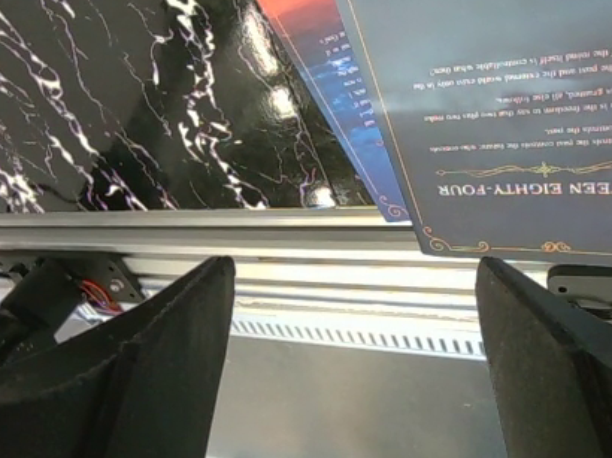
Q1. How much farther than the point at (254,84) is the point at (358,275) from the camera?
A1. It's 9.9 cm deeper.

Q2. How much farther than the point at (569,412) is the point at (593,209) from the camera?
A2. It's 16.7 cm deeper.

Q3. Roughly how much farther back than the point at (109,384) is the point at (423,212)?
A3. The point at (423,212) is farther by 21.6 cm.

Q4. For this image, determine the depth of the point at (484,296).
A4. Around 13.9 cm.

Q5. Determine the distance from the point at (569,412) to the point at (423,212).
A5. Close to 21.7 cm.

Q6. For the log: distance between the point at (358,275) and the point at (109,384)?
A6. About 40.3 cm apart.

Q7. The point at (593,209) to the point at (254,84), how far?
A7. I get 22.3 cm.

